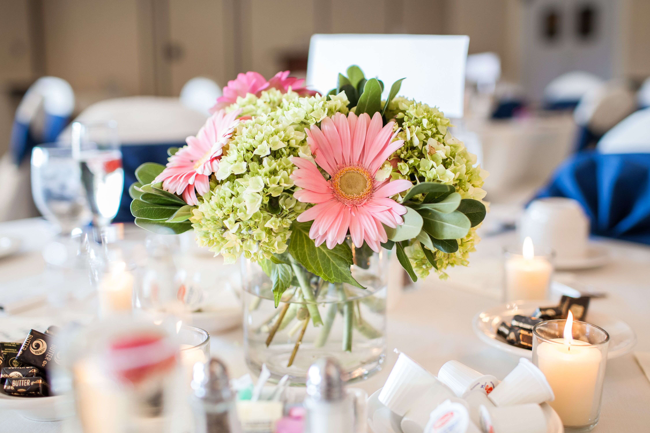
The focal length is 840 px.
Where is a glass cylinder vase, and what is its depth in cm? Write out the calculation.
Position in the image: (317, 319)
Opposite edges: (244, 331), (385, 308)
Size in the image = sqrt((385 - 244)^2 + (331 - 308)^2) = 143 px
True size ≈ 13.1 cm
Depth = focal length * true size / size in the image = 840 * 13.1 / 143 = 77.0 cm
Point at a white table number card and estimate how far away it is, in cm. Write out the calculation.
Position in the image: (395, 63)
Opposite edges: (309, 52), (464, 73)
Size in the image = sqrt((464 - 309)^2 + (73 - 52)^2) = 156 px
True size ≈ 17.3 cm
Depth = focal length * true size / size in the image = 840 * 17.3 / 156 = 93.2 cm
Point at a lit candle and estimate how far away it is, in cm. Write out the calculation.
Position in the image: (571, 375)
Opposite edges: (569, 311), (580, 424)
Size in the image = sqrt((580 - 569)^2 + (424 - 311)^2) = 114 px
True size ≈ 9.4 cm
Depth = focal length * true size / size in the image = 840 * 9.4 / 114 = 69.3 cm
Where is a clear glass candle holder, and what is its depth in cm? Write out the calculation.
Position in the image: (526, 273)
Opposite edges: (509, 301), (540, 248)
Size in the image = sqrt((540 - 509)^2 + (301 - 248)^2) = 61 px
True size ≈ 6.9 cm
Depth = focal length * true size / size in the image = 840 * 6.9 / 61 = 95.0 cm
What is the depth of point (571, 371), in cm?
70.0
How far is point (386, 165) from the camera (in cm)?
69.3
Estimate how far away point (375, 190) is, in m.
0.699
